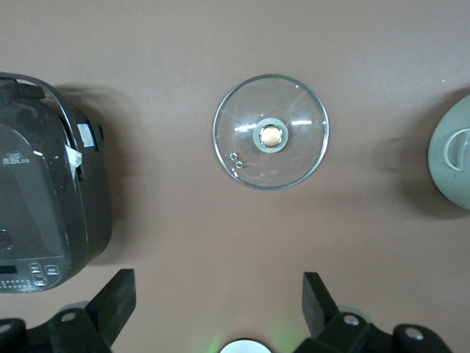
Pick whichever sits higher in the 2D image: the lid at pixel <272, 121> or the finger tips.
In the 2D image, the lid at pixel <272, 121> appears higher than the finger tips.
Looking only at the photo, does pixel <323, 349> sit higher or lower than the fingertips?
In the photo, pixel <323, 349> appears lower than the fingertips.
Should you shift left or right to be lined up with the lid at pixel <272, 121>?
In the photo, the lid at pixel <272, 121> is found to the right of the gripper.
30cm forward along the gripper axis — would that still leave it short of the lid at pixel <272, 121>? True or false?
True.
